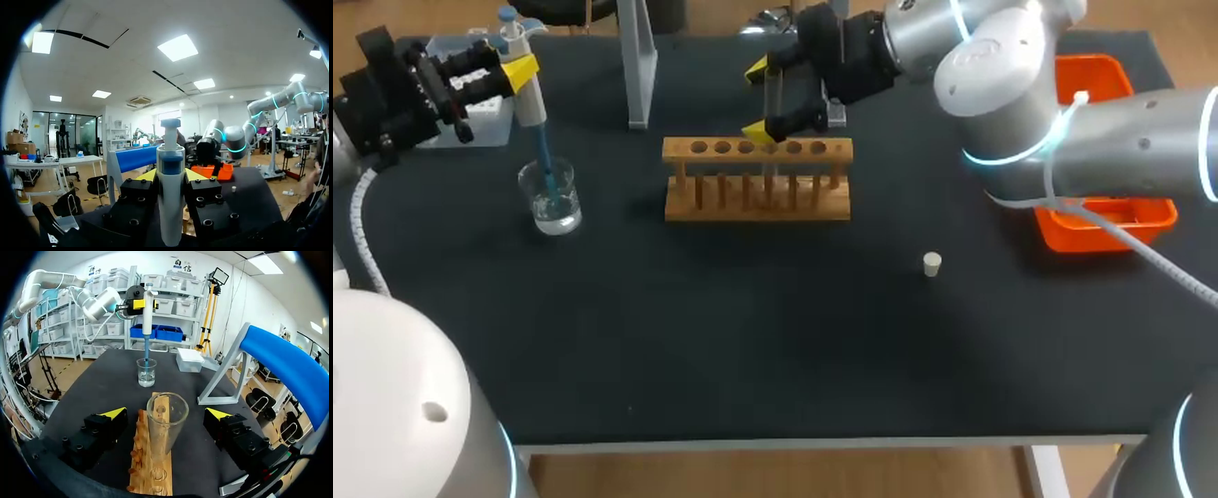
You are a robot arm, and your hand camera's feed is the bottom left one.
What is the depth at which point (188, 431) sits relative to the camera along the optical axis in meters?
0.240

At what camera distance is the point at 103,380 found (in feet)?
1.196

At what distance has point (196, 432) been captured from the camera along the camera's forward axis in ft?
0.782

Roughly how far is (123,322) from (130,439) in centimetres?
193.9

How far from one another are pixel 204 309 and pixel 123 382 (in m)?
1.600

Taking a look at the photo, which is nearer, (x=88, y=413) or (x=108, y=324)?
(x=88, y=413)

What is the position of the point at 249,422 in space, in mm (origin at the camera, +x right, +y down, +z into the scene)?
(276, 171, 256)

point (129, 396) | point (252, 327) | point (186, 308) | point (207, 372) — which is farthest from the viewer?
point (186, 308)

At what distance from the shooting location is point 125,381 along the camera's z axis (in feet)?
1.249

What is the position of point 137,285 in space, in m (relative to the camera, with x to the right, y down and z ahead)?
(-0.100, -0.293, 0.276)

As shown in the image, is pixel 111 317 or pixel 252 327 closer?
pixel 252 327

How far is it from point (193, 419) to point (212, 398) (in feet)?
0.349

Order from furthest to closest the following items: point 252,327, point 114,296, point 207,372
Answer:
point 207,372 → point 114,296 → point 252,327

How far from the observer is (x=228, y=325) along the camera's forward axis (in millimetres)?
2074

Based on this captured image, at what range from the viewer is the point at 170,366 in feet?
1.685

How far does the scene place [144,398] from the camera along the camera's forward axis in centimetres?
32.3

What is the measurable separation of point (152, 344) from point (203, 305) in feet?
3.891

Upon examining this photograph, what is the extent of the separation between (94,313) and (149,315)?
0.291m

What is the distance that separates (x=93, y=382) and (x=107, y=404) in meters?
0.137

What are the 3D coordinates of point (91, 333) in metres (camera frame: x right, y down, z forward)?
(-1.511, -0.754, 1.693)

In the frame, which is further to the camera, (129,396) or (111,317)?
(111,317)

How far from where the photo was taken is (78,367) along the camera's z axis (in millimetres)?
1633

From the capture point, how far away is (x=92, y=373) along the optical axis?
1.267 feet
